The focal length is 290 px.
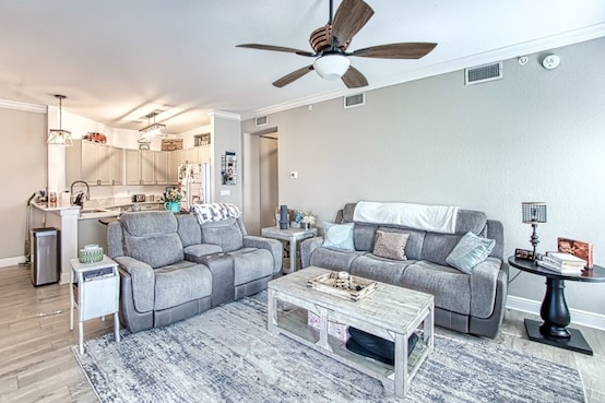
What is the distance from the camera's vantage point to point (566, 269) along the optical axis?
2.47m

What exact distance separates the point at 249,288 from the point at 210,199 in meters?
2.68

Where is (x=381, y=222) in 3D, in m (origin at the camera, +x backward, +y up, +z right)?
(-3.84, -0.26, 1.01)

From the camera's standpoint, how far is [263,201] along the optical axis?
21.0 ft

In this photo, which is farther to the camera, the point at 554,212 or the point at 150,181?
the point at 150,181

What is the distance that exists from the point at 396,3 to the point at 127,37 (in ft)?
7.80

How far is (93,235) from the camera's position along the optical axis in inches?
167

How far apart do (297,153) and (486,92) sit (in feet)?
9.02

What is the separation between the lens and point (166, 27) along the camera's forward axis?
246 cm

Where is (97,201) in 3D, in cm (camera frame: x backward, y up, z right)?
(-616, 1, -449)

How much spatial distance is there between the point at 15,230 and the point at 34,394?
13.7ft

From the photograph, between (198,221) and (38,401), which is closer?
(38,401)

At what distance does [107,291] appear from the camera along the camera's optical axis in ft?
7.81

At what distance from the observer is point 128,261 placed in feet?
8.89

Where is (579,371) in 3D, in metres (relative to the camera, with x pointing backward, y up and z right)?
(-2.24, -1.21, 1.96)

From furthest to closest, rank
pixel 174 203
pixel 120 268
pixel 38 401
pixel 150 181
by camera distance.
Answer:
1. pixel 150 181
2. pixel 174 203
3. pixel 120 268
4. pixel 38 401

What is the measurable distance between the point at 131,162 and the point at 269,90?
4.20 metres

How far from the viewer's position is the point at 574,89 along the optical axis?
2902 mm

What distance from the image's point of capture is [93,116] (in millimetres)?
5461

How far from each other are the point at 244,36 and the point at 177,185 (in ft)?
17.8

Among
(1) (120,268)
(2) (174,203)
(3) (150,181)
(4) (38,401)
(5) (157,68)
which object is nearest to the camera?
(4) (38,401)

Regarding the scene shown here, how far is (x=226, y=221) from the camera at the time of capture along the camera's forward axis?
3.92 m
